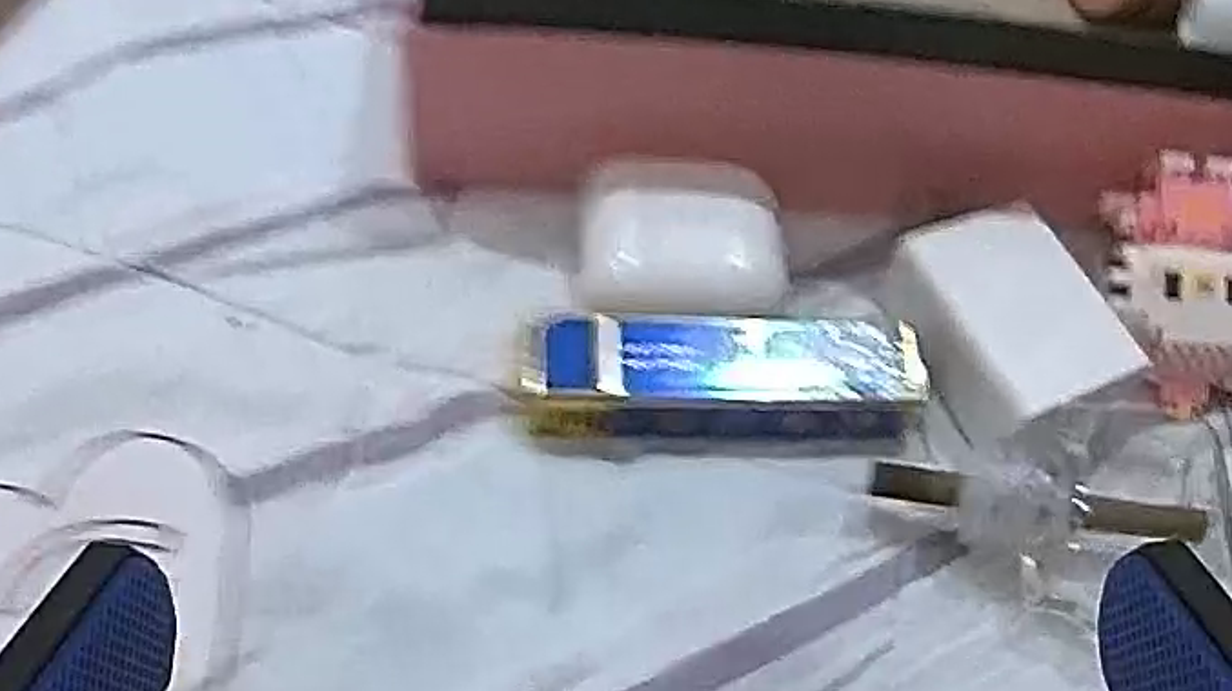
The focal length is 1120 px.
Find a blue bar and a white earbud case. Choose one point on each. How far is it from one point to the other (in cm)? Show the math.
Blue bar: pixel (723, 377), depth ≈ 21.5 cm
White earbud case: pixel (677, 235), depth ≈ 23.2 cm
Offset across the image ≈ 2.9 cm
Depth offset = 23.2 - 21.5 = 1.7 cm
Straight-line distance = √(offset across the image² + depth offset²) = √(2.9² + 1.7²) = 3.4 cm
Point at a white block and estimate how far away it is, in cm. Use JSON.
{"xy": [1010, 317], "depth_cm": 22.4}
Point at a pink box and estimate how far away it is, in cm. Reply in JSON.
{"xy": [838, 126], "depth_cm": 24.4}
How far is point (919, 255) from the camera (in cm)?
23.4
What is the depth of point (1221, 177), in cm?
23.7
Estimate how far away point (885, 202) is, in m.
0.260
